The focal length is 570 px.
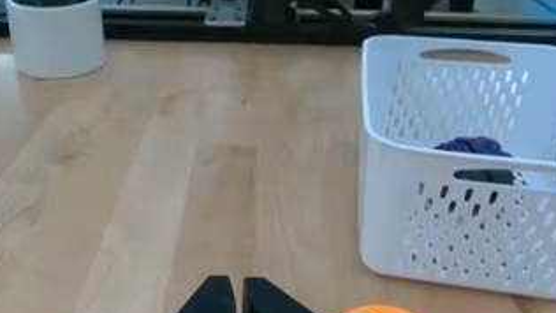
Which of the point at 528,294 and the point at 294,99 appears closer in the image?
the point at 528,294

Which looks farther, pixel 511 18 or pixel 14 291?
pixel 511 18

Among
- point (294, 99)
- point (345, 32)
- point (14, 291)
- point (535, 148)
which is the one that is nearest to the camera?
point (14, 291)

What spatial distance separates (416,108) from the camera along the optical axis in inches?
18.37

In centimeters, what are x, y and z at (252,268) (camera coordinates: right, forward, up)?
(-1.6, 33.1, -6.5)

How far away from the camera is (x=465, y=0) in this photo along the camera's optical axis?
2.955 ft

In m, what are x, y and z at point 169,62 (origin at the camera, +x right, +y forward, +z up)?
(-0.124, 0.642, 0.106)

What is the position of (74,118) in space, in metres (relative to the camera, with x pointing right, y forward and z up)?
(-0.183, 0.497, 0.035)

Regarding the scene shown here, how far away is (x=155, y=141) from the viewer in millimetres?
468

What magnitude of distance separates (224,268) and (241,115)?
0.224 m

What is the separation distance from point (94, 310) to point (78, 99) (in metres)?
0.299

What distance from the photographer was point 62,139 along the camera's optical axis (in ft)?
1.508

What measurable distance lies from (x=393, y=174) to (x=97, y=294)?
0.168 metres

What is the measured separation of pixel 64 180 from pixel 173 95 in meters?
0.181

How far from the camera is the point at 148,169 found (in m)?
0.425

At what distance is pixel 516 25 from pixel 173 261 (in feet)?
2.055

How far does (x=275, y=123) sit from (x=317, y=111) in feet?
0.164

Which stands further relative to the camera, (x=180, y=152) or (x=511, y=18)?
(x=511, y=18)

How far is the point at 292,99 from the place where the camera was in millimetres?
566

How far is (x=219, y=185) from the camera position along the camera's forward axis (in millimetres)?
411

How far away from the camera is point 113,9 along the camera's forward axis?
0.765 metres

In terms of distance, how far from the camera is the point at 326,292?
31.8cm

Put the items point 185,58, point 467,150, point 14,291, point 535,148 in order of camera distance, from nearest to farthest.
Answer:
point 14,291 → point 467,150 → point 535,148 → point 185,58
